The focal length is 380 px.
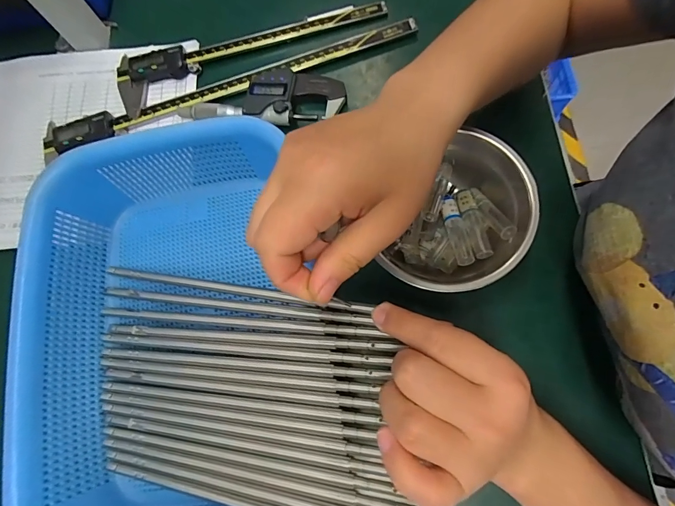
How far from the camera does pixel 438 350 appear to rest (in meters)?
0.176

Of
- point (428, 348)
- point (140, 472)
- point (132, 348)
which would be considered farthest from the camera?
point (132, 348)

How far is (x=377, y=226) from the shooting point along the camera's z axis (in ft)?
0.573

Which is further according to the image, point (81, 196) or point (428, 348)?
point (81, 196)

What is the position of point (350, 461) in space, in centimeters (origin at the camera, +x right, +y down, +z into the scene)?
(0.7, 11.5, 20.7)

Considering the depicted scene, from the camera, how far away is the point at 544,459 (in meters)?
0.204

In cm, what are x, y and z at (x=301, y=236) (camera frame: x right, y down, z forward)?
(-1.6, -0.7, 16.3)

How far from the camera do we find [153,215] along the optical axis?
0.341 metres

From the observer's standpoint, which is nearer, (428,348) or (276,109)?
(428,348)

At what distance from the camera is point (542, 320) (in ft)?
0.976

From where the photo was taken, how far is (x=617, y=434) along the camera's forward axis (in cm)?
25.9

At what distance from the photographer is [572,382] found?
278 millimetres

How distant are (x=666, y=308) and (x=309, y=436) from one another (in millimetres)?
198

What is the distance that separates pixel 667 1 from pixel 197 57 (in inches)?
14.59

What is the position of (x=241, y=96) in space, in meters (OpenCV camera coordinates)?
(-0.095, -0.156, 0.373)

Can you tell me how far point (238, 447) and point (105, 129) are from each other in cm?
31.9

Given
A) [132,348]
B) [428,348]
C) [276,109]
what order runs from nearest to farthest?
[428,348] < [132,348] < [276,109]

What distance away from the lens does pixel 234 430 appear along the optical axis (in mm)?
244

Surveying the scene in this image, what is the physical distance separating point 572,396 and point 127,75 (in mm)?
486

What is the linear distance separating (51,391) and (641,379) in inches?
14.66

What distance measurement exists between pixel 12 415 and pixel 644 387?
0.374 m

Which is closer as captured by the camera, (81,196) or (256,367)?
(256,367)

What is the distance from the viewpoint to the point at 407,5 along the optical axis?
599 mm
